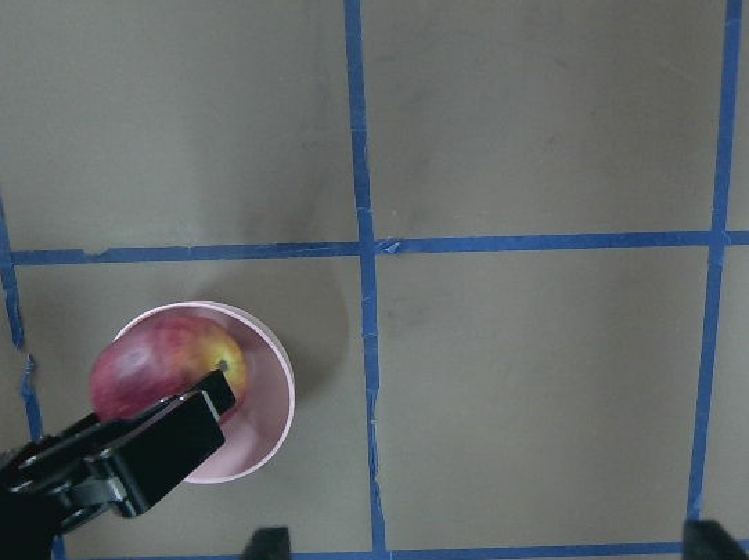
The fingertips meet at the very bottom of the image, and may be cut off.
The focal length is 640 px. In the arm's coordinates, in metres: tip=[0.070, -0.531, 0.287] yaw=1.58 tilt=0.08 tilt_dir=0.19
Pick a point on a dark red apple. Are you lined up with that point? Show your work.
Dark red apple: pixel (172, 347)
Spot straight below the gripper: (449, 317)
Offset right in the image ≈ -0.158 m
Offset up in the image ≈ 0.002 m
Image right, in the arm's axes = (cos(yaw), sin(yaw)) = (cos(1.58), sin(1.58)) = (-0.009, 1.000)
Image up, in the arm's axes = (-sin(yaw), cos(yaw)) = (-1.000, -0.009)
Move = offset right × image right + offset up × image up = -0.158 × (-0.009, 1.000) + 0.002 × (-1.000, -0.009) = (-0.001, -0.158) m
Goal = tip + move = (0.070, -0.531) + (-0.001, -0.158) = (0.069, -0.689) m
Distance to move = √((-0.001)² + (-0.158)²) = 0.158 m
Lined up (within 0.02 m)? 0.158 ≥ 0.02, so no
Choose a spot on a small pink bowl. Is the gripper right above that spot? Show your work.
Small pink bowl: pixel (258, 426)
Spot straight below the gripper: (449, 317)
Offset right in the image ≈ -0.127 m
Offset up in the image ≈ -0.063 m
Image right, in the arm's axes = (cos(yaw), sin(yaw)) = (cos(1.58), sin(1.58)) = (-0.009, 1.000)
Image up, in the arm's axes = (-sin(yaw), cos(yaw)) = (-1.000, -0.009)
Move = offset right × image right + offset up × image up = -0.127 × (-0.009, 1.000) + (-0.063) × (-1.000, -0.009) = (0.064, -0.126) m
Goal = tip + move = (0.070, -0.531) + (0.064, -0.126) = (0.134, -0.657) m
Distance to move = √(0.064² + (-0.126)²) = 0.141 m
Lined up (within 0.02 m)? 0.141 ≥ 0.02, so no
